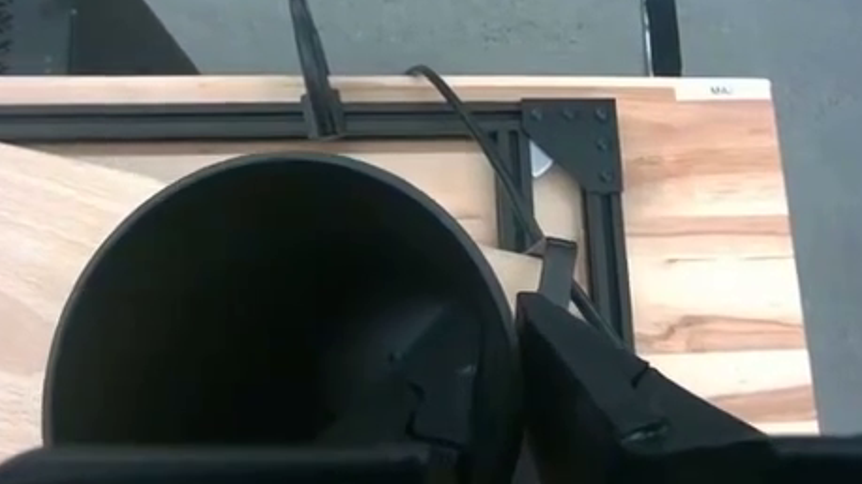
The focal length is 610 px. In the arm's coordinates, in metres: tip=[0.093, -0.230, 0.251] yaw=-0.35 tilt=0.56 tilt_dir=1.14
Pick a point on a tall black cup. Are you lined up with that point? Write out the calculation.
Tall black cup: pixel (288, 284)
Going straight down, the gripper lands at: (431, 328)
Offset right in the image ≈ -0.044 m
Offset up in the image ≈ 0.007 m
Image right, in the arm's axes = (cos(yaw), sin(yaw)) = (cos(-0.35), sin(-0.35)) = (0.939, -0.343)
Image up, in the arm's axes = (-sin(yaw), cos(yaw)) = (0.343, 0.939)
Move = offset right * image right + offset up * image up = -0.044 * (0.939, -0.343) + 0.007 * (0.343, 0.939) = (-0.039, 0.022) m
New position = tip + move = (0.093, -0.230) + (-0.039, 0.022) = (0.054, -0.208) m
Distance to move = sqrt((-0.039)^2 + 0.022^2) = 0.045 m
Lined up (within 0.02 m)? 0.045 >= 0.02, so no
